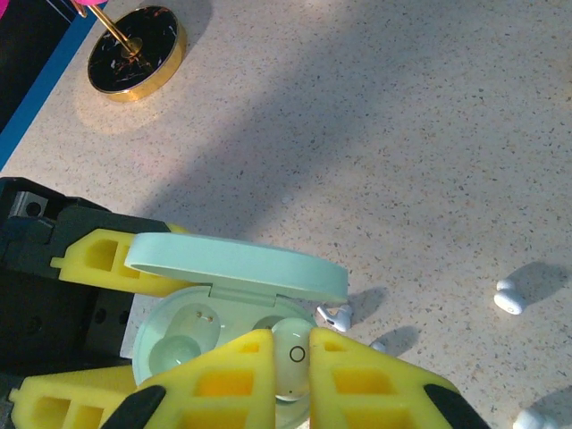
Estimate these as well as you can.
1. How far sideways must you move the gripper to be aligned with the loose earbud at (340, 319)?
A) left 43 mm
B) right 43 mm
B
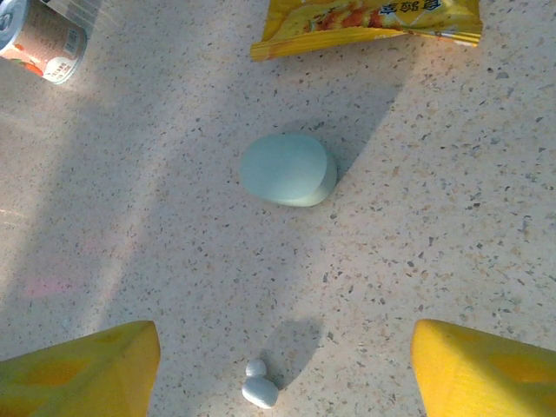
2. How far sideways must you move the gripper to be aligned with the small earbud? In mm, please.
Left 13 mm.
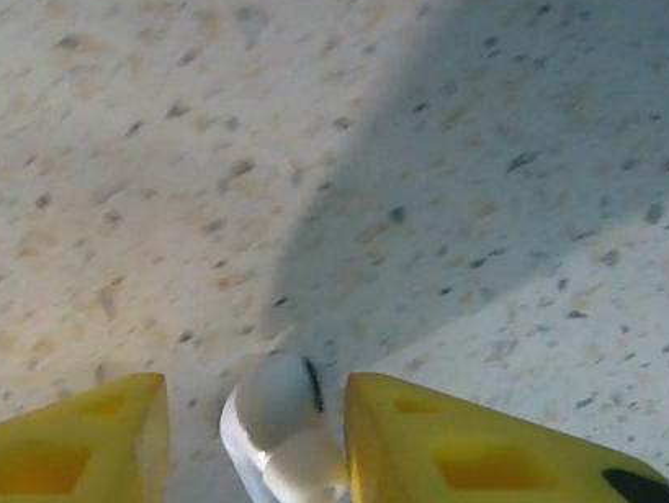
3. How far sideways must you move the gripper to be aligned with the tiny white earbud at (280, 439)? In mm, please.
Right 3 mm.
